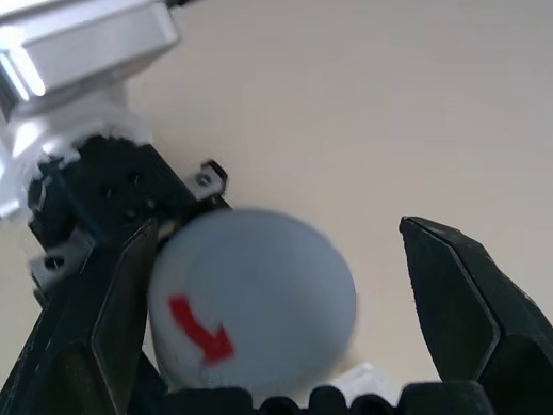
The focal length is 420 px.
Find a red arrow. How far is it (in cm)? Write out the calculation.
Position in the image: (216, 346)
Edges: (180, 296), (223, 359)
Size in the image = √((223 - 180)² + (359 - 296)²) = 76 px
True size ≈ 2.0 cm
Depth = focal length · true size / size in the image = 420 · 2.0 / 76 = 11.1 cm
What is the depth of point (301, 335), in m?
0.108
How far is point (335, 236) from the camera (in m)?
0.349
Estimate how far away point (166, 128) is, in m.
0.422
